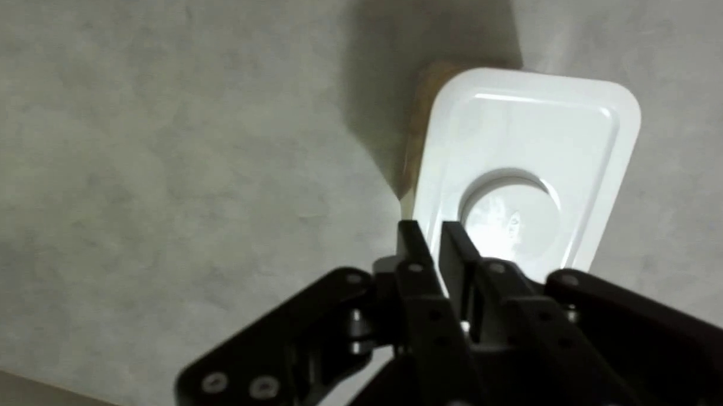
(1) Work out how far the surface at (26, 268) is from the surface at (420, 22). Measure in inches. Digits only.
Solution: 19.3
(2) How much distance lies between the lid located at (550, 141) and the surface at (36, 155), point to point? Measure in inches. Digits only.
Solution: 18.1
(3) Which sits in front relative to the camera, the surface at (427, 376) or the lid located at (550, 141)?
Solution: surface at (427, 376)
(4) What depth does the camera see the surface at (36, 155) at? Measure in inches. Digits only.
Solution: 16.6
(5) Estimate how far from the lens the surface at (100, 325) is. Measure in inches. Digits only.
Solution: 20.0
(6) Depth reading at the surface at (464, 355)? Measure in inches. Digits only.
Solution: 3.3
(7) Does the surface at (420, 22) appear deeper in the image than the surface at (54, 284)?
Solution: No
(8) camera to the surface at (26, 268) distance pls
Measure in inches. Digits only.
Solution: 18.8
